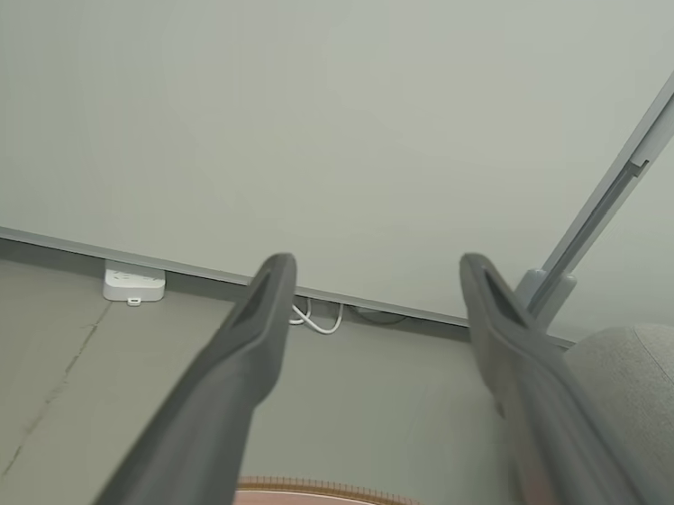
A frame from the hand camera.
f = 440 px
Tell me if pixel (x=381, y=8) is beyond 10 inches from the camera. (Y/N)
=> Y
Along the viewing direction, how far away is pixel (x=354, y=106), in inches? A rough figure will do.
=> The range from the camera to pixel (x=354, y=106) is 25 inches.
Pixel (x=354, y=106) and pixel (x=91, y=275): distance, in inches? A rough figure will do.
=> Straight-line distance, pixel (x=354, y=106) to pixel (x=91, y=275): 21 inches.
Guess how far pixel (x=623, y=32) is from the lens. Answer in inches. A rough figure will do.
=> Relative to the camera, pixel (x=623, y=32) sits at a depth of 23 inches.
Along the viewing direction, how far away is pixel (x=62, y=116), in inches? A rough figure will do.
=> From the viewpoint of this photo, pixel (x=62, y=116) is 25 inches away.
What depth would a depth sensor at the camera report for pixel (x=444, y=27), in inches? A rough figure will do.
=> In camera coordinates, pixel (x=444, y=27) has a depth of 23 inches.
What's the depth to pixel (x=91, y=275), in inches? A rough figure will do.
=> The range from the camera to pixel (x=91, y=275) is 32 inches.
Could you estimate how far pixel (x=305, y=278) is from the camera, in inches? A rough figure will do.
=> The distance from the camera to pixel (x=305, y=278) is 32 inches.
